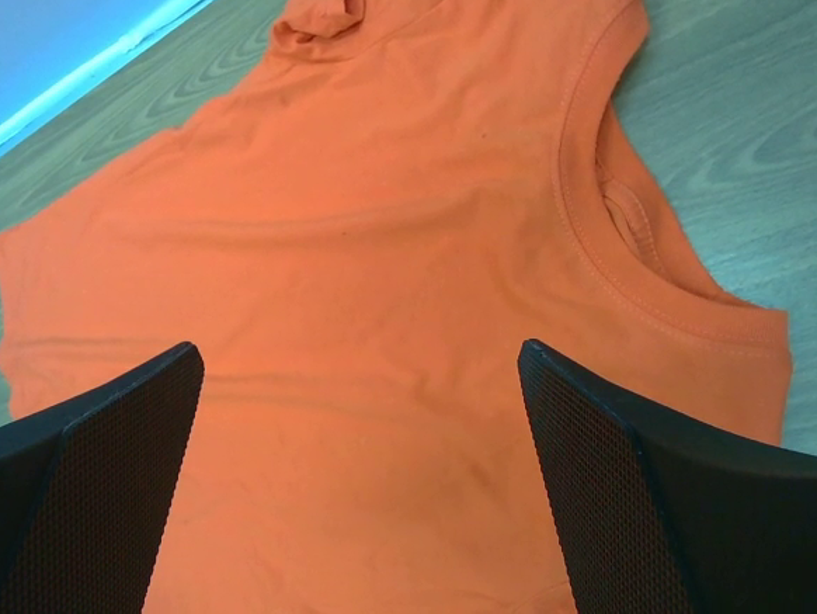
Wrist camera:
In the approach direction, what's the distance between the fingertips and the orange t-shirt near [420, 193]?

184mm forward.

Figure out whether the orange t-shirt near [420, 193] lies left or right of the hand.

The answer is right.

